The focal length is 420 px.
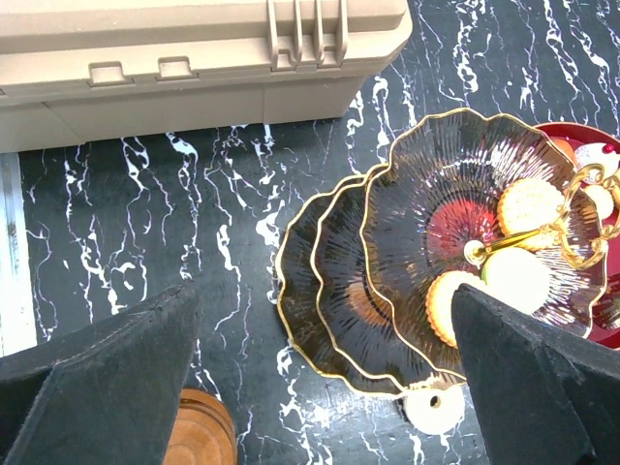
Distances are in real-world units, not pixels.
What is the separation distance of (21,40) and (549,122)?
0.571 metres

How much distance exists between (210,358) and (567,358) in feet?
1.426

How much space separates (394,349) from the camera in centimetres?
35.0

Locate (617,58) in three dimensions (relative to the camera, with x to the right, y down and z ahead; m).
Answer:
(0.465, -0.263, 0.604)

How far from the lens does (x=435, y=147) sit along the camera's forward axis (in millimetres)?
263

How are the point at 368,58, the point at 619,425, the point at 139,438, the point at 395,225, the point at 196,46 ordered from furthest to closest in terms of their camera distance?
the point at 368,58 > the point at 196,46 > the point at 395,225 > the point at 139,438 > the point at 619,425

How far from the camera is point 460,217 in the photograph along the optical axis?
0.267m

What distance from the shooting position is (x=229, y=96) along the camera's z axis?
417 millimetres

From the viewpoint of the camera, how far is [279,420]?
1.512 ft

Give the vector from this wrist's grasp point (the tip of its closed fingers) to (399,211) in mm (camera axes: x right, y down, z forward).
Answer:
(48, -32, 98)

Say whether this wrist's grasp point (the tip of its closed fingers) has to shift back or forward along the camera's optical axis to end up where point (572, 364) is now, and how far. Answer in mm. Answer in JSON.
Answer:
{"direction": "back", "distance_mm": 76}

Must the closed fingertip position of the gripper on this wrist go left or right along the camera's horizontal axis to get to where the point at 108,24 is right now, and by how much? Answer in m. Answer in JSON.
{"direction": "left", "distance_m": 0.145}

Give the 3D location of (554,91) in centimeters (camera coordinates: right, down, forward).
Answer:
(35.1, -20.2, 58.0)

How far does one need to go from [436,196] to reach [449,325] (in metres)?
0.081

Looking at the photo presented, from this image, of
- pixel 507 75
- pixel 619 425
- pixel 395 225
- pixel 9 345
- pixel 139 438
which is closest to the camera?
pixel 619 425

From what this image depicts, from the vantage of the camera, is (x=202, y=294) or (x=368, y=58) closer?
(x=368, y=58)

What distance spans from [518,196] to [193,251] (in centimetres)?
34.7

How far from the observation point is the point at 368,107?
1.775 feet

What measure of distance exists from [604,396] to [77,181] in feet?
1.726

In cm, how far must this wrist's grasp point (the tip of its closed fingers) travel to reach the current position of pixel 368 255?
8.8

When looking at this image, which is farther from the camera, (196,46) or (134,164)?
(134,164)

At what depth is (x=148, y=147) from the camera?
49.8cm

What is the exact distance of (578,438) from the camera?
71 millimetres

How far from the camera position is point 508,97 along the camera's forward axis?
0.569m

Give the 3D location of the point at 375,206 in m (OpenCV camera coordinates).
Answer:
(0.038, -0.015, 0.242)

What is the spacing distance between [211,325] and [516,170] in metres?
0.348

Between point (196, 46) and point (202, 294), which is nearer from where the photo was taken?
point (196, 46)
